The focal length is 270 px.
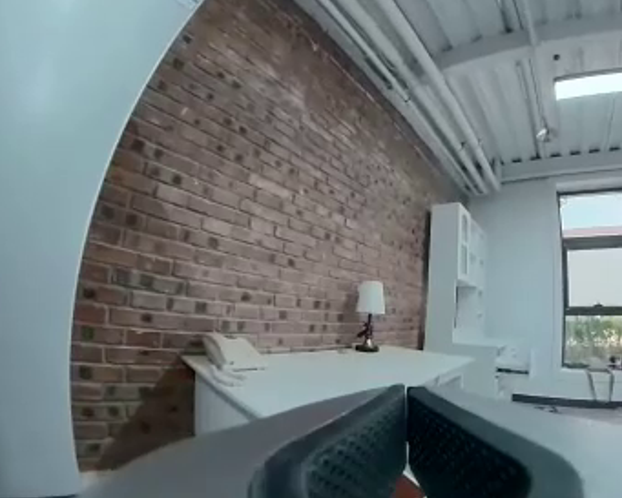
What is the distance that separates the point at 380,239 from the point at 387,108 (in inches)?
39.63

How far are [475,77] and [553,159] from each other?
1630mm

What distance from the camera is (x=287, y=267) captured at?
1.25m

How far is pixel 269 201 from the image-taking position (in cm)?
120.9

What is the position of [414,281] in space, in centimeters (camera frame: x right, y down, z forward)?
(79.5, 25.9, 202.5)

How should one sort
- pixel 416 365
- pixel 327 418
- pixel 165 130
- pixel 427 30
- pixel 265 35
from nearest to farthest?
pixel 327 418
pixel 165 130
pixel 416 365
pixel 265 35
pixel 427 30

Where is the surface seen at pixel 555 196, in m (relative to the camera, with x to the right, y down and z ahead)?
(2.763, -0.668, 2.341)

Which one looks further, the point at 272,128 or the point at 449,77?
the point at 449,77

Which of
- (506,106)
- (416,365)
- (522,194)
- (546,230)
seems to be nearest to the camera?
(416,365)

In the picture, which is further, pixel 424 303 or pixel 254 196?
pixel 424 303

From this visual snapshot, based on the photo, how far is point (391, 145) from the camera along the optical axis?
1.89m

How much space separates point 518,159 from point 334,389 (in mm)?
3426

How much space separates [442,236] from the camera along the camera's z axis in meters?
2.03

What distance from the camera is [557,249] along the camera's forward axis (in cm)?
222.6

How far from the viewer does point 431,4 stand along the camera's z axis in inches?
52.56

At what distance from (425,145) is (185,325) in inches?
92.23

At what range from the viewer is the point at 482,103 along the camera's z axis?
2012 millimetres

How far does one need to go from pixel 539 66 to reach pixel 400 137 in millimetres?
1168

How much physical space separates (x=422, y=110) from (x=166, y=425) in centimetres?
242.2

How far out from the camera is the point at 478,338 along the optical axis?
2.13 meters

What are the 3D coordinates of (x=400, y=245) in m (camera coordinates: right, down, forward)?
(0.634, -0.029, 1.910)

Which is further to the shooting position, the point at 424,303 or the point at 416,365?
the point at 424,303

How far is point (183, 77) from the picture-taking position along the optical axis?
3.132ft
